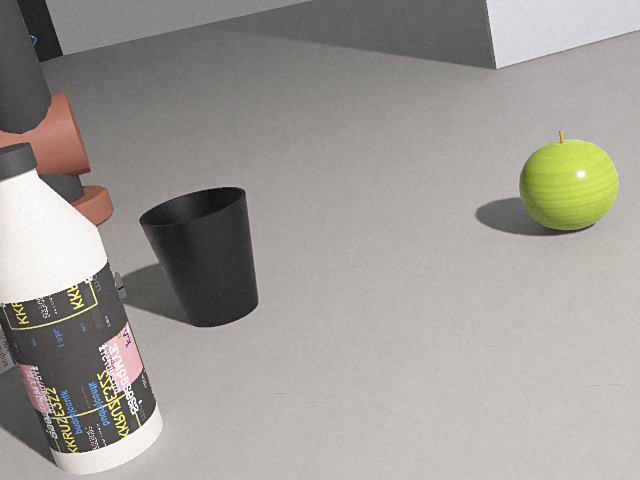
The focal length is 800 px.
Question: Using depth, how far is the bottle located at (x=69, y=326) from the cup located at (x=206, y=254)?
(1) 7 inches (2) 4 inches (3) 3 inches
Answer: 1

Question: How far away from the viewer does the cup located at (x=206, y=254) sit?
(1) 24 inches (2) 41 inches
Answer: 1

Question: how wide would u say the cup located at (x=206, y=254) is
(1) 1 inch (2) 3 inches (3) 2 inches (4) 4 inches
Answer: 2

